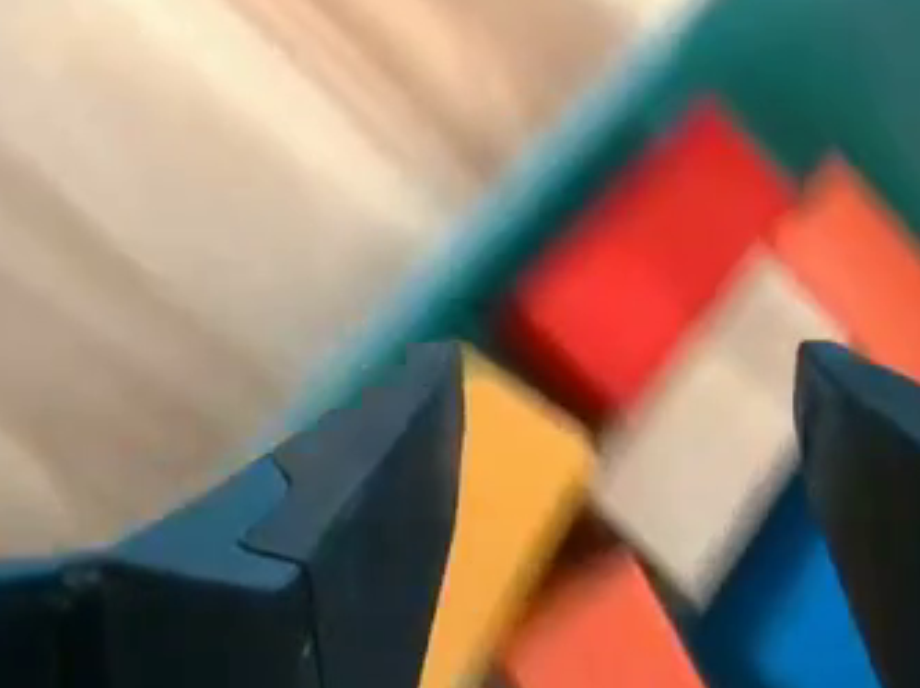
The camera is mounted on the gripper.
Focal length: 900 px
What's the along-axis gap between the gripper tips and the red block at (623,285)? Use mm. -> 56 millimetres
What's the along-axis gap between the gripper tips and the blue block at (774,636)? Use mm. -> 34 millimetres
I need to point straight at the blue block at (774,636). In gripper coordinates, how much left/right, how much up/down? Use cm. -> Right: 3.0 centimetres and down: 7.6 centimetres
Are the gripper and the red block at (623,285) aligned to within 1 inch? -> Yes
